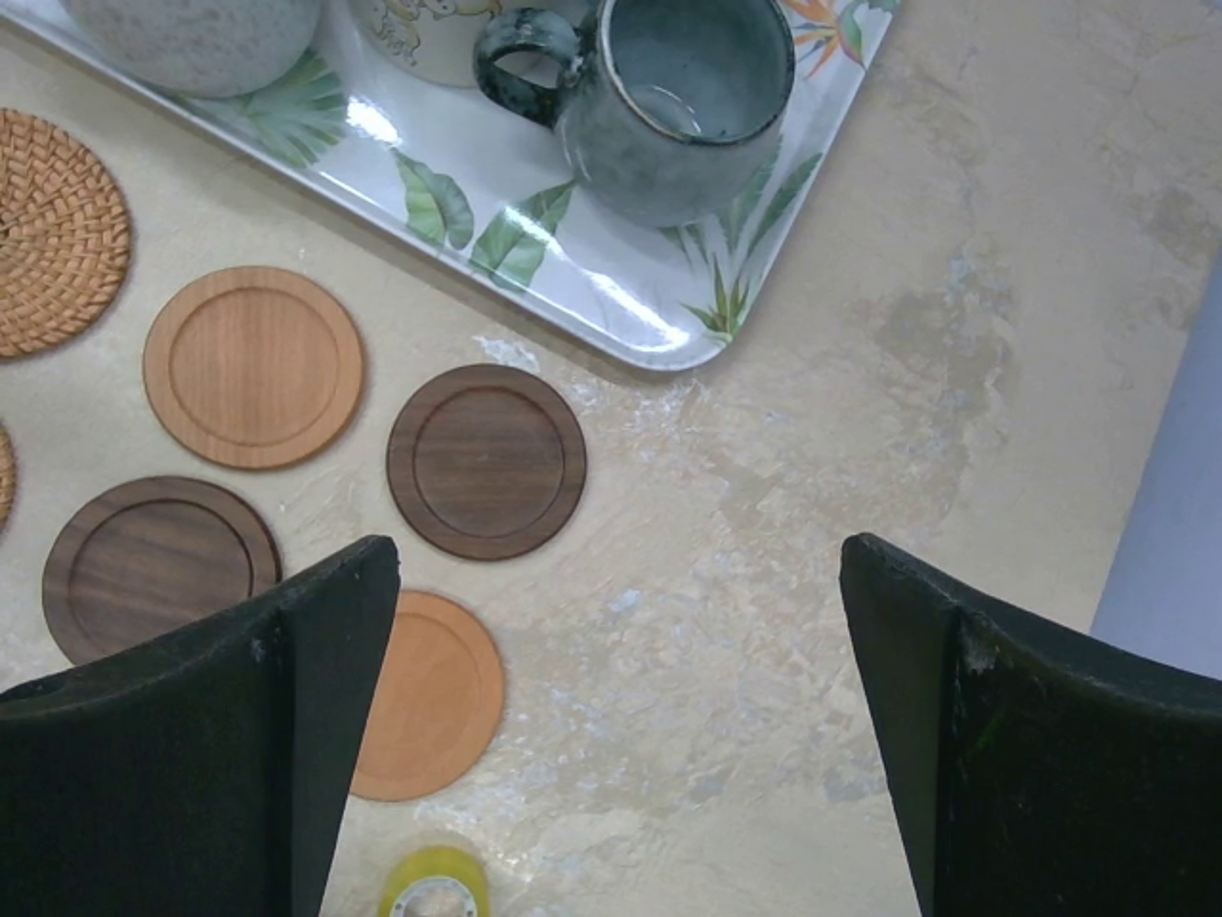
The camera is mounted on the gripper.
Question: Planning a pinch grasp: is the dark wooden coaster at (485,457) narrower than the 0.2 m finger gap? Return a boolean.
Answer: true

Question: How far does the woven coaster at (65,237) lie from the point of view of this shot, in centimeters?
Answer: Along the camera's viewing axis, the woven coaster at (65,237) is 31.3 cm out.

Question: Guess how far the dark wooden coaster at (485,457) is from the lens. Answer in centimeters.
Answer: The depth of the dark wooden coaster at (485,457) is 34.2 cm.

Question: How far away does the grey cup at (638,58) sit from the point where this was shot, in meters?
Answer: The camera sees the grey cup at (638,58) at a depth of 0.345 m.

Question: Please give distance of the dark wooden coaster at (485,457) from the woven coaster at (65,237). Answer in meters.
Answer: Straight-line distance, the dark wooden coaster at (485,457) to the woven coaster at (65,237): 0.198 m.

